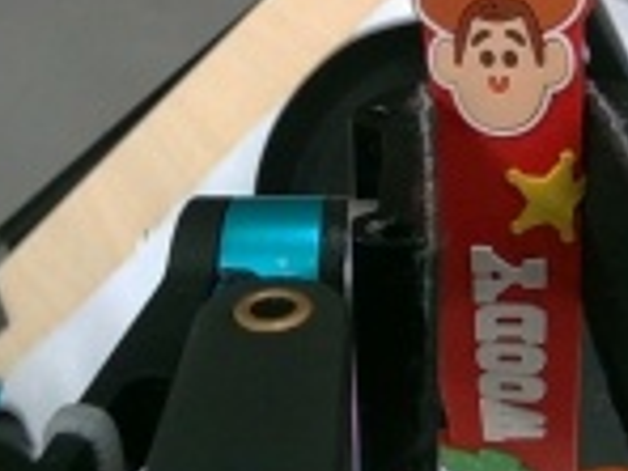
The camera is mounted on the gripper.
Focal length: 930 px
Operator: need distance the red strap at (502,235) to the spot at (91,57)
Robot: About 4.9 feet
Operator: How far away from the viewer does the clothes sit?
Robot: No clothes visible
